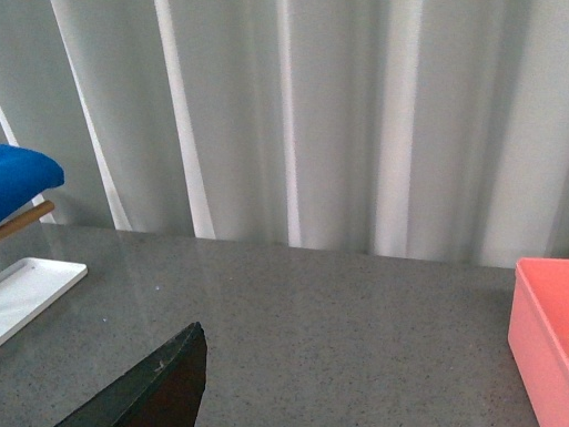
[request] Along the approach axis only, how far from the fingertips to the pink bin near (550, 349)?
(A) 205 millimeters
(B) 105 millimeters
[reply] (A)
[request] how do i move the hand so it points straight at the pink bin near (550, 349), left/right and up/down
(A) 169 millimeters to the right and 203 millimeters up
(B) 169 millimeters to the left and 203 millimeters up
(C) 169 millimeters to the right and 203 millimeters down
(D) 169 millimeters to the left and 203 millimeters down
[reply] (C)
